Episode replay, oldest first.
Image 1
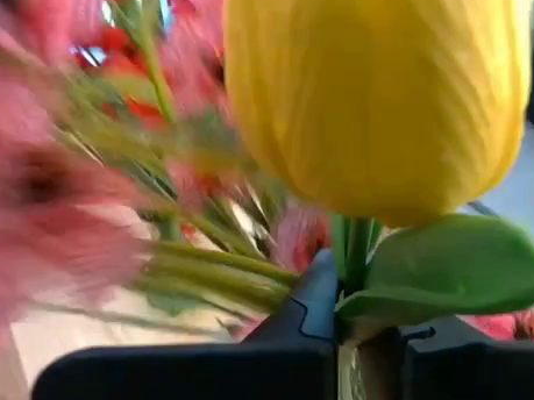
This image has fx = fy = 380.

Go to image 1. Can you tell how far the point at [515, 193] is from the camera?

About 188.4 centimetres

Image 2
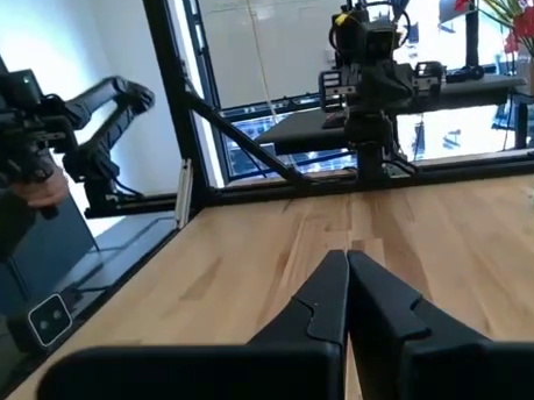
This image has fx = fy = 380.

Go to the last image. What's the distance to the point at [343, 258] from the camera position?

About 9.7 centimetres

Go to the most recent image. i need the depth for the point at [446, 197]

About 63.0 centimetres

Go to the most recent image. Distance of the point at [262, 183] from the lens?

About 85.2 centimetres

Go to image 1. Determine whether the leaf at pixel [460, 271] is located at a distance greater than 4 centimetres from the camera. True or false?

True

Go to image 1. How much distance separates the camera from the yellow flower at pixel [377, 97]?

About 6.9 centimetres

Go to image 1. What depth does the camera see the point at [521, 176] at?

About 199.3 centimetres

